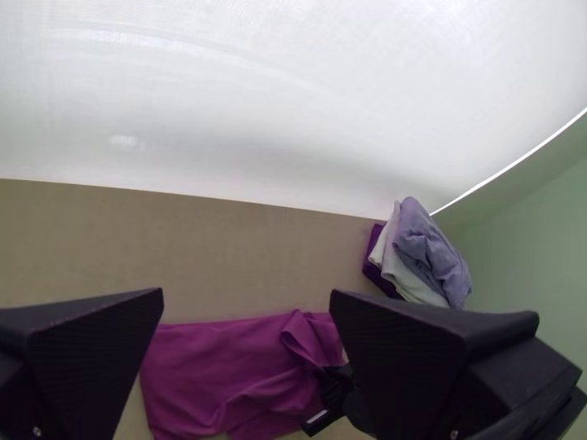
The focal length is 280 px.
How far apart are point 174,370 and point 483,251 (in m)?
1.941

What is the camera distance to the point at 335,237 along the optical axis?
0.621 m

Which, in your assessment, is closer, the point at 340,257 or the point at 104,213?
the point at 104,213

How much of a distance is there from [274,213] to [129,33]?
405mm

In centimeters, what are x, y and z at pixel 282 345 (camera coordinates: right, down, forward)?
(-1.2, 19.1, 40.2)

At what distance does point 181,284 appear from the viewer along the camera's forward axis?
1.249ft

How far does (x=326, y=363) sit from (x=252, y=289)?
0.587 feet

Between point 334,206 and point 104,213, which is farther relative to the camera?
point 334,206

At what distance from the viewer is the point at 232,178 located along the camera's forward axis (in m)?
0.530

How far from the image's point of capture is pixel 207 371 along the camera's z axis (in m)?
0.334

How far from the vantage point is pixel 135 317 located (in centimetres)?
7.6

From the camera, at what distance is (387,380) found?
0.070m

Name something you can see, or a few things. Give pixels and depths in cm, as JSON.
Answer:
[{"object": "t-shirt", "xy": [216, 367], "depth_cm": 34.0}]

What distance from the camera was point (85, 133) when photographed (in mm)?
320

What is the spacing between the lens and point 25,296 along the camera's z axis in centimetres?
23.1

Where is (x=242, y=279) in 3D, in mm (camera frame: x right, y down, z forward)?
(-82, 96, 446)

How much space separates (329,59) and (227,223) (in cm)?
31.2

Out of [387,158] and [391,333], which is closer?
[391,333]
